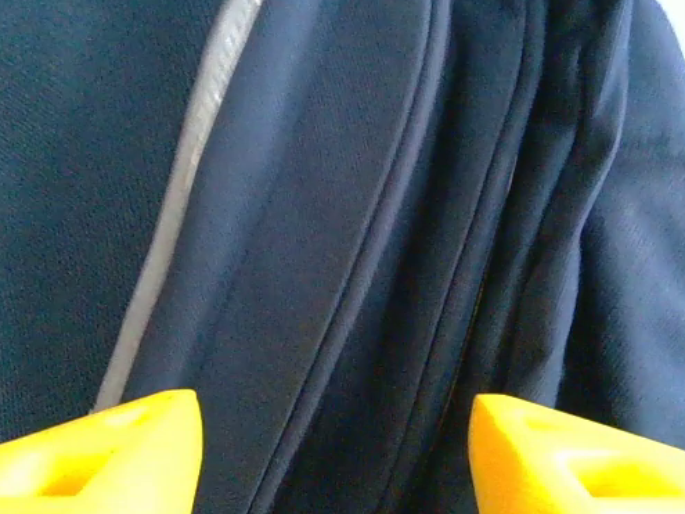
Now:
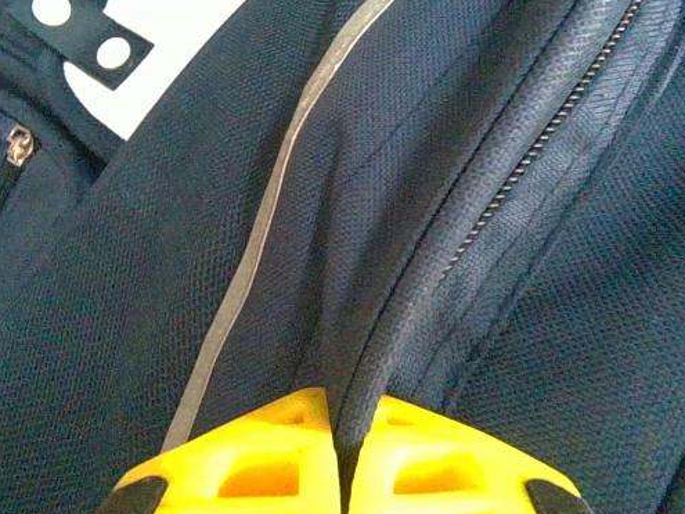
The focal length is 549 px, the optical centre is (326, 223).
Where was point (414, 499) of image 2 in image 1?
on the gripper
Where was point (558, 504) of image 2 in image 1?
on the gripper
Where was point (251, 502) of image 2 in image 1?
on the gripper
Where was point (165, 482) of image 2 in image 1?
on the gripper
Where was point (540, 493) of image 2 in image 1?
on the gripper
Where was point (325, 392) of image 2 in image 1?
on the gripper
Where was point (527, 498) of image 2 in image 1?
on the gripper
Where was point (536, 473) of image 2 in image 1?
on the gripper
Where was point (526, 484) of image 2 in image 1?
on the gripper
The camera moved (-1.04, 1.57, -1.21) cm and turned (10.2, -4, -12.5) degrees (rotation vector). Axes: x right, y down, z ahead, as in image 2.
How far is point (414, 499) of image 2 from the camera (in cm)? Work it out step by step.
In image 1: it moves with the camera, so can't triangulate
Depth ≈ 6.0 cm
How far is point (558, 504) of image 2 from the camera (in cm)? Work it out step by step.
In image 1: it moves with the camera, so can't triangulate
Depth ≈ 5.9 cm
